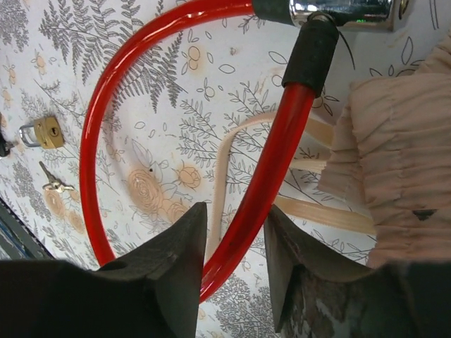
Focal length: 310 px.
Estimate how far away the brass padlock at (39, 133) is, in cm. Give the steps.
True size ≈ 2.7 cm
Opposite edges: (36, 120), (44, 147)
Size in pixels = sqrt((44 - 36)^2 + (147 - 120)^2) = 28 px
Distance = focal length * true size / size in pixels = 310 * 2.7 / 28 = 29.9 cm
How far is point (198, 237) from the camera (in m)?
0.118
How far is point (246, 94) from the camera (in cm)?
17.2
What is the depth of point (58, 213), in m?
0.359
